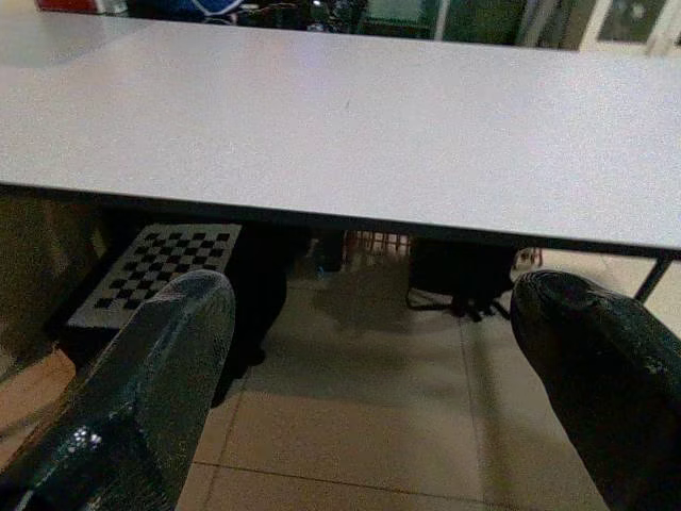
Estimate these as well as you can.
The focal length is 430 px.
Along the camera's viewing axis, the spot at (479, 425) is 91.8 centimetres out.
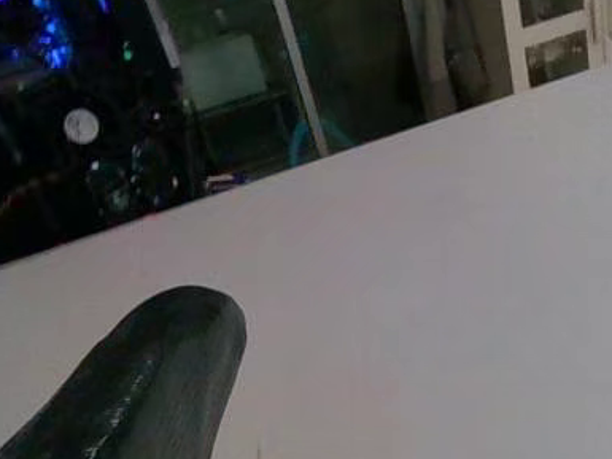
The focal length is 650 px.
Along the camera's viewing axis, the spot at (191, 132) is 115.2 centimetres out.
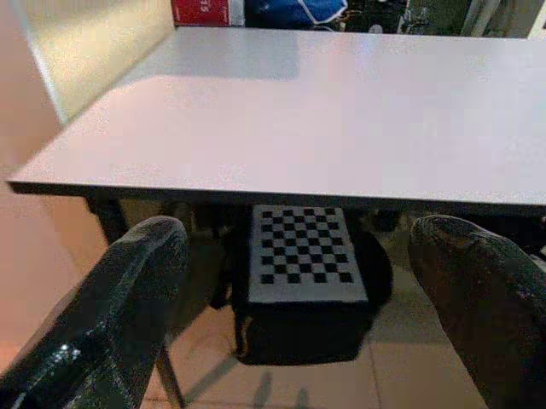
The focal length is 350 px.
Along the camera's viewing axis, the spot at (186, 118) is 44.5 centimetres out.
